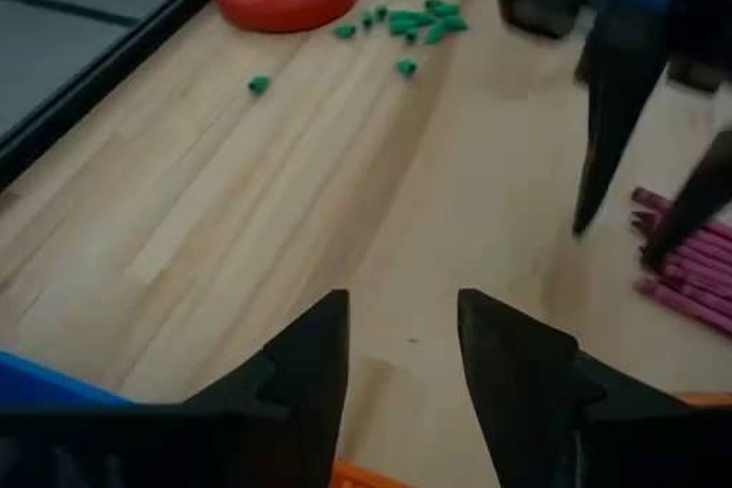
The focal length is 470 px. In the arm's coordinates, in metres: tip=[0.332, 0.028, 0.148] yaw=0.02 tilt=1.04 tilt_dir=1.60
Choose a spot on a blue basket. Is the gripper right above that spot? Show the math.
Blue basket: pixel (3, 380)
Going straight down, the gripper lands at: (399, 470)
Gap right in the image ≈ -0.183 m
Gap up in the image ≈ 0.030 m
Image right, in the arm's axes = (cos(yaw), sin(yaw)) = (cos(0.02), sin(0.02)) = (1.000, 0.020)
Image up, in the arm's axes = (-sin(yaw), cos(yaw)) = (-0.020, 1.000)
Move = gap right × image right + gap up × image up = -0.183 × (1.000, 0.020) + 0.030 × (-0.020, 1.000) = (-0.184, 0.026) m
Goal = tip + move = (0.332, 0.028) + (-0.184, 0.026) = (0.148, 0.054) m
Length of the move = √((-0.184)² + 0.026²) = 0.186 m
Lined up (within 0.02 m)? 0.186 ≥ 0.02, so no
